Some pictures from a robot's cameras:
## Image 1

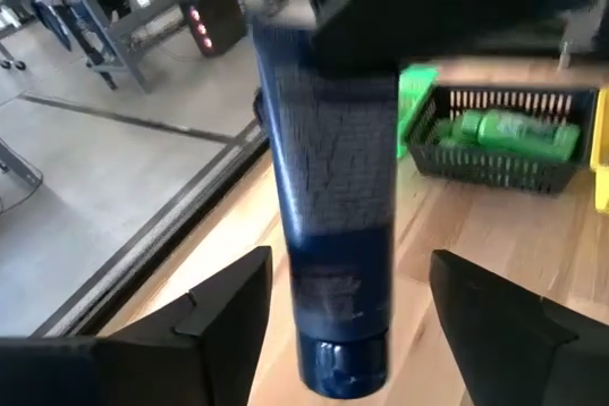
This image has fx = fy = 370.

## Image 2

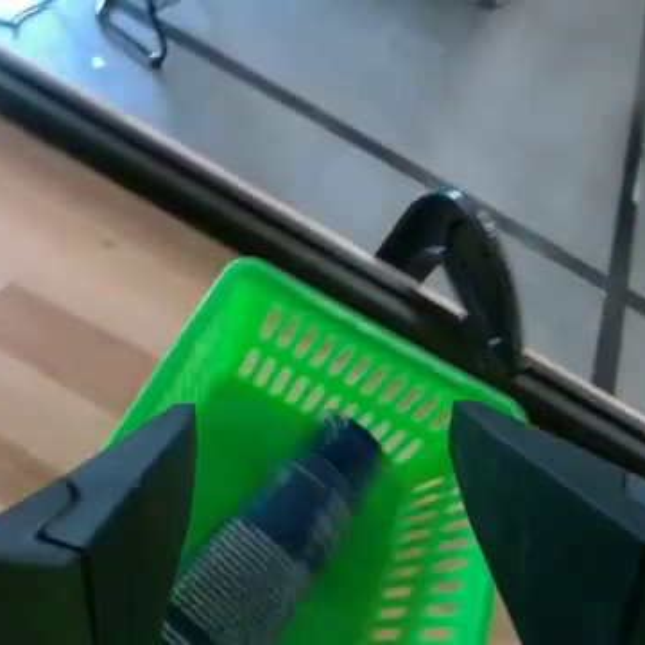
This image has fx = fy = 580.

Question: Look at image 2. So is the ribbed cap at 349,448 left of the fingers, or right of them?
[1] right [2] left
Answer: 1

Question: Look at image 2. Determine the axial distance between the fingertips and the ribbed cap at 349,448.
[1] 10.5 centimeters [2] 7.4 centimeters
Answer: 2

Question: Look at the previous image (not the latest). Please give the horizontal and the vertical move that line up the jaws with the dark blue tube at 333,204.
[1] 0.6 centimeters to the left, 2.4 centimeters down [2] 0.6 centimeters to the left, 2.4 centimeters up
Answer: 2

